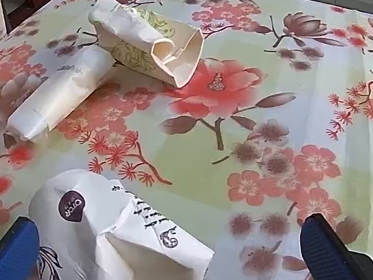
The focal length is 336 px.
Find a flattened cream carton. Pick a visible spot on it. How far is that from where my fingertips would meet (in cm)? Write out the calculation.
Where the fingertips would meet: pixel (173, 222), depth ≈ 12.9 cm
Flattened cream carton: pixel (152, 42), depth ≈ 22.2 cm
Forward = object depth − fingertip depth = 22.2 − 12.9 = 9.3 cm
Right of the fingertips ≈ -1.3 cm
Down from the fingertips ≈ -9.6 cm
Total distance = √(forward² + right² + down²) = √(9.3² + (-1.3)² + (-9.6)²) = 13.4 cm
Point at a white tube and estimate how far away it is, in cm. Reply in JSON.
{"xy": [59, 97], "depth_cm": 22.3}
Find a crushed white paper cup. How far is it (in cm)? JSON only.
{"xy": [108, 249], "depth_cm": 12.6}
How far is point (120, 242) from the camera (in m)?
0.13
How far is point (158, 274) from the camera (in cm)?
13.5
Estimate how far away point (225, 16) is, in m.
0.33
